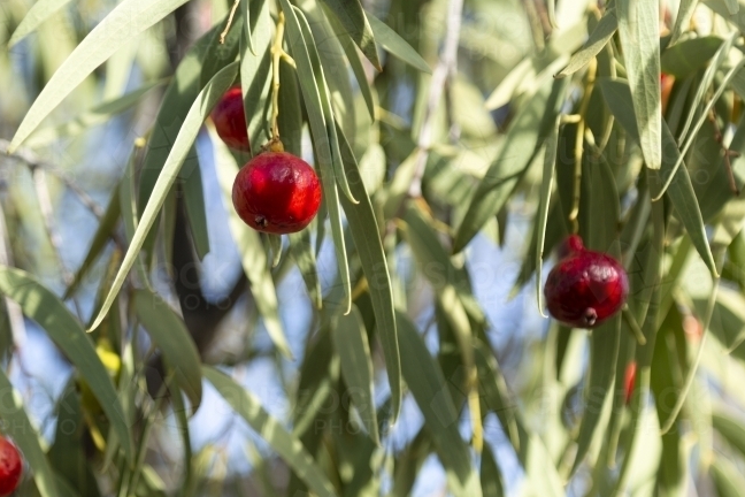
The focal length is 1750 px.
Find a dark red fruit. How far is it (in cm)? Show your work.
Position in the image: (277, 192)
Endpoints: (233, 190), (321, 196)
Size in pixels = sqrt((321 - 233)^2 + (196 - 190)^2) = 88 px
Physical size ≈ 2.1 cm
Depth = focal length * physical size / size in pixels = 1750 * 2.1 / 88 = 41.8 cm
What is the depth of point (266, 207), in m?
0.418
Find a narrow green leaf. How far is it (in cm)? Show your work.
Position in the image: (375, 272)
Endpoints: (340, 129), (400, 410)
Size in pixels = sqrt((400 - 340)^2 + (410 - 129)^2) = 287 px
Physical size ≈ 7.0 cm
Depth = focal length * physical size / size in pixels = 1750 * 7.0 / 287 = 42.7 cm
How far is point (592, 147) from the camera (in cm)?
49.9
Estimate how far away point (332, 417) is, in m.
0.595
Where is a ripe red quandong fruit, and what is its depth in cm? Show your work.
Position in the image: (585, 287)
Endpoints: (581, 239), (583, 328)
Size in pixels = sqrt((583 - 581)^2 + (328 - 239)^2) = 89 px
Physical size ≈ 2.3 cm
Depth = focal length * physical size / size in pixels = 1750 * 2.3 / 89 = 45.2 cm
